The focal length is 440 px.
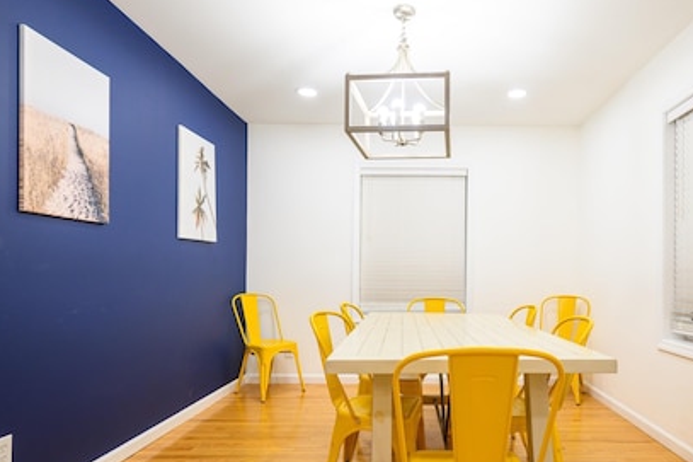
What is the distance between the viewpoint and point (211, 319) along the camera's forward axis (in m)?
3.83

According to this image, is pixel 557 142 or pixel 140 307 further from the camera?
pixel 557 142

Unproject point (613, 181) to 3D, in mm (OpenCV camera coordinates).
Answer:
(2232, -399, 3595)

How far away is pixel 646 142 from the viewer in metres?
3.09

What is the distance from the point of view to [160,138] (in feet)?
10.5

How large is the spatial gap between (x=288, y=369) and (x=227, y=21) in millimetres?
3119

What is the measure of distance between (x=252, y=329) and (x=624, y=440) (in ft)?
10.3

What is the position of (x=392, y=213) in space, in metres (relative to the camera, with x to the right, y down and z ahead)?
(0.49, -0.16, 4.60)

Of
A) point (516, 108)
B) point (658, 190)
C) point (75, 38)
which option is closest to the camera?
point (75, 38)

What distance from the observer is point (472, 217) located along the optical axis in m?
4.47

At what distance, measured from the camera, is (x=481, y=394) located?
1102 mm

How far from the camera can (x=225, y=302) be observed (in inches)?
163

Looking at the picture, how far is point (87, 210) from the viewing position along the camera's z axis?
2.40 metres

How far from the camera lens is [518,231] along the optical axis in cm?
443

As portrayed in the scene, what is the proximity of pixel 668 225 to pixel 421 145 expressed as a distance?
5.59 feet

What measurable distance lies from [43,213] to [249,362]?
279 cm

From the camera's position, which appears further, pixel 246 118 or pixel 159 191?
pixel 246 118

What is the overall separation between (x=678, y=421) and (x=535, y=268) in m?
2.07

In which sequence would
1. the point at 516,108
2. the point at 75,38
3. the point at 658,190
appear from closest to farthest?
the point at 75,38 → the point at 658,190 → the point at 516,108

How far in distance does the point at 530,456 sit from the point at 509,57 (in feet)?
8.57

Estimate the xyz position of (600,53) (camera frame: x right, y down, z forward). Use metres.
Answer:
(1.73, -1.19, 3.02)

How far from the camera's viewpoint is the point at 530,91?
3652 millimetres

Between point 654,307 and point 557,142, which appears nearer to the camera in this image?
point 654,307
